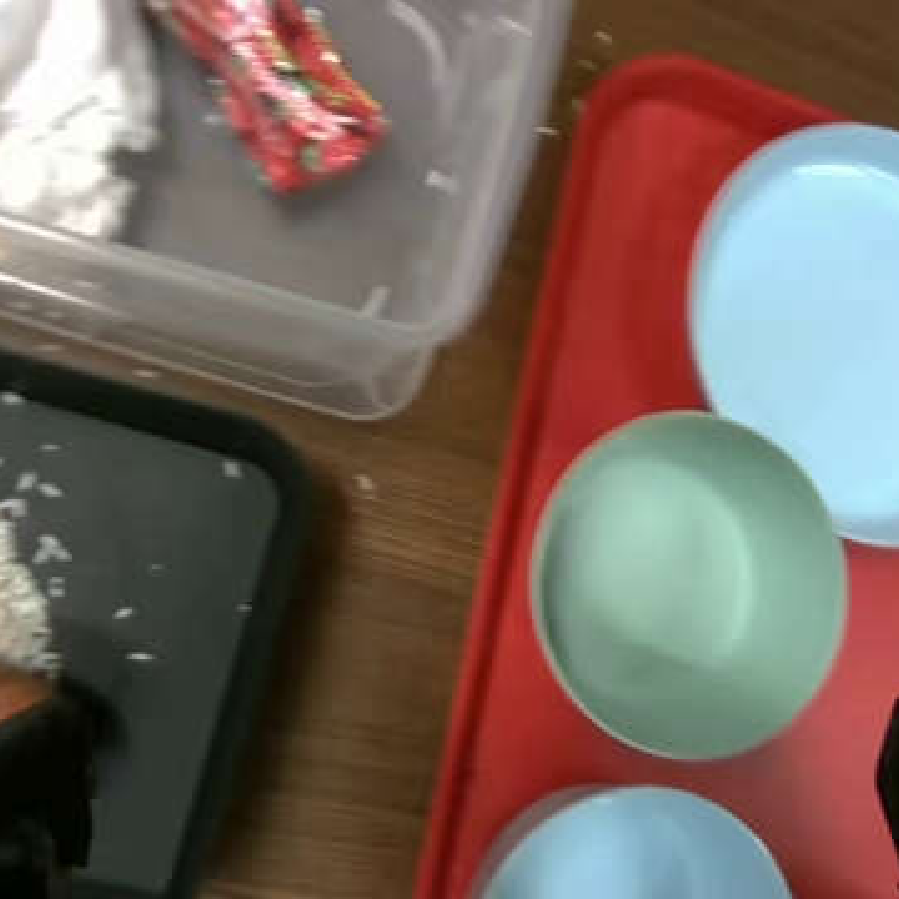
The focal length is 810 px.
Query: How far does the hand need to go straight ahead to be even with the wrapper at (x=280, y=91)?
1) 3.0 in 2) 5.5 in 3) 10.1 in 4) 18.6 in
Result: 3)
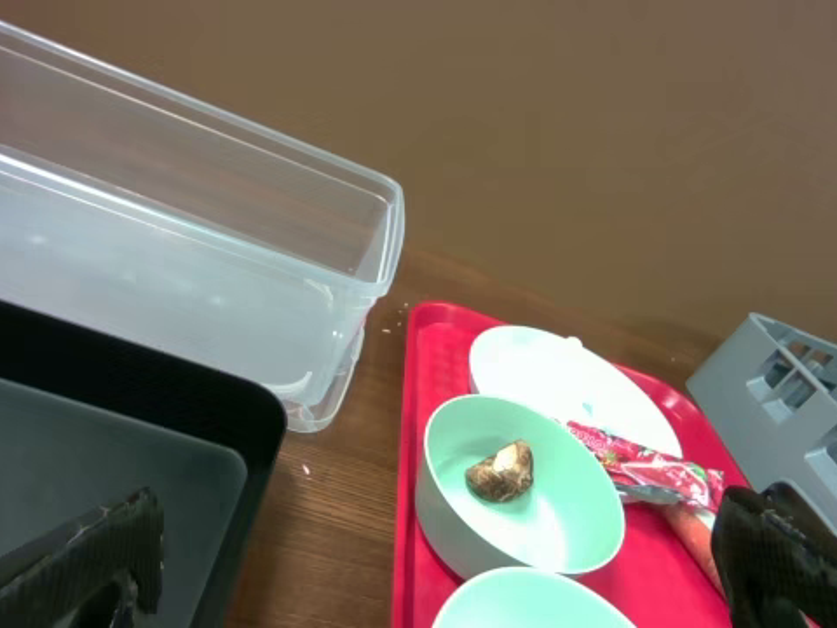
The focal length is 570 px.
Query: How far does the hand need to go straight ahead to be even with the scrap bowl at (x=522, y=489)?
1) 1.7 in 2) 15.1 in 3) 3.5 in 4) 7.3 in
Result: 4)
